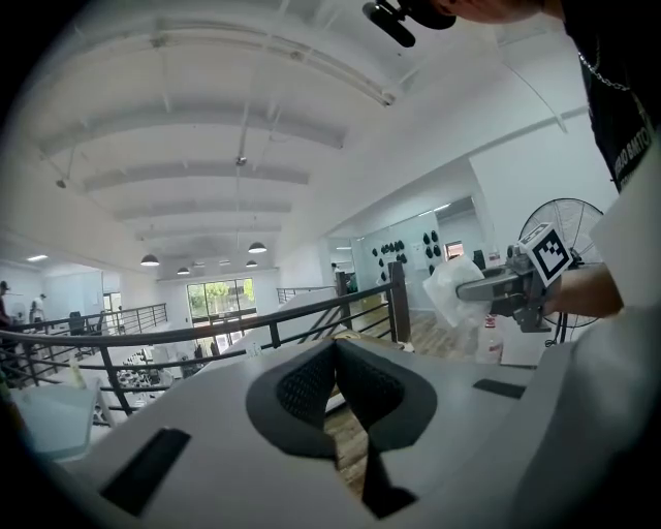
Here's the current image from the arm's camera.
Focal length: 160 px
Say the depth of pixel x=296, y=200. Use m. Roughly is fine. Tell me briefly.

Somewhere near 4.3 meters.

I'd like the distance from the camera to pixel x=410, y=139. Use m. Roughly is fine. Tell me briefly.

Approximately 1.5 meters.

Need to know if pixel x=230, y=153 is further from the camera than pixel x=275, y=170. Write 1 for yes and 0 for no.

0

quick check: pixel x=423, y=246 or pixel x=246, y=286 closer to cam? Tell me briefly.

Pixel x=423, y=246, by the look of it.

